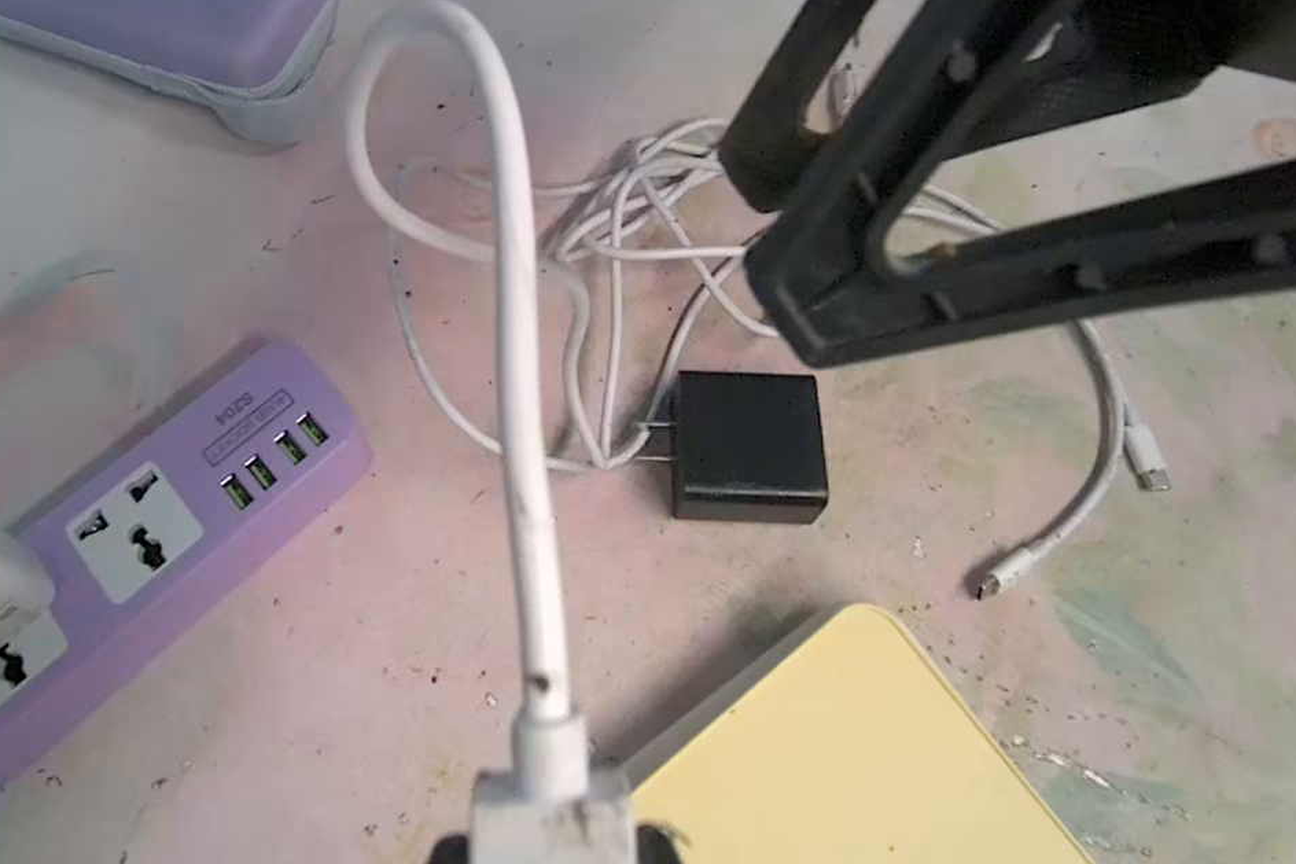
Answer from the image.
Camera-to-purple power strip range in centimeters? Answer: 31.1 cm
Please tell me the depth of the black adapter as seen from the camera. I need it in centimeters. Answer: 32.0 cm
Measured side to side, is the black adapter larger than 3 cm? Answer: Yep
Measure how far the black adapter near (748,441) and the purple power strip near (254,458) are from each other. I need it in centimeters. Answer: 16.9 cm
